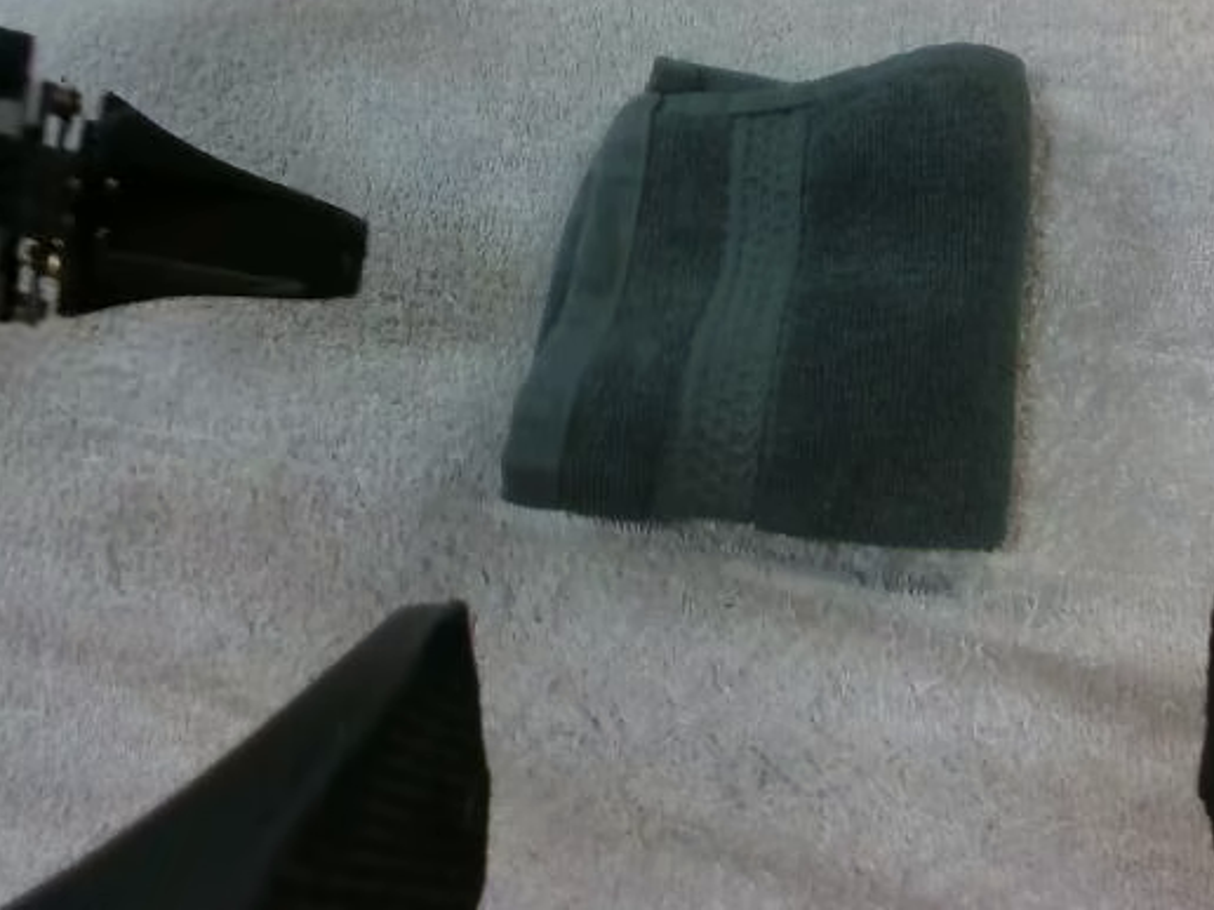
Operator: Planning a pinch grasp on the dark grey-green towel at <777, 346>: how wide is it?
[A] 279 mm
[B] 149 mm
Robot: [B] 149 mm
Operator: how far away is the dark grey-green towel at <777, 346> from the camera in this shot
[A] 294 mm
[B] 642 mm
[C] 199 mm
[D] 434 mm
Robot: [D] 434 mm
